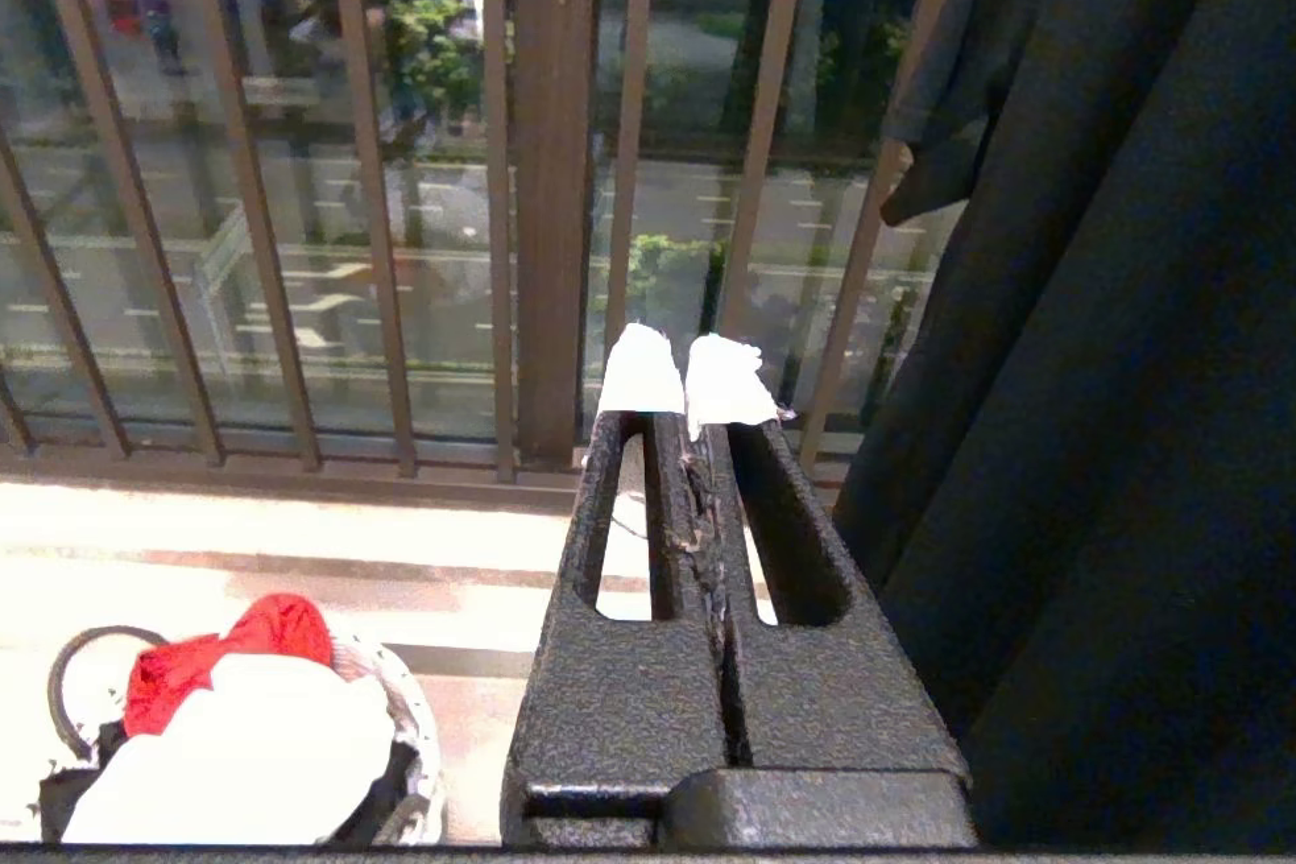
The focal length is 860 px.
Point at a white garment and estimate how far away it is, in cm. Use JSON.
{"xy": [247, 772], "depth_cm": 72.2}
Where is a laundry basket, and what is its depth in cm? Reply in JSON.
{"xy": [408, 740], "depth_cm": 86.2}
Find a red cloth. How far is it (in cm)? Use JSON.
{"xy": [207, 658], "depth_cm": 86.6}
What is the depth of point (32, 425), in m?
1.129
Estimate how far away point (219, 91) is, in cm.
81.7
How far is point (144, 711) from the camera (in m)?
0.869
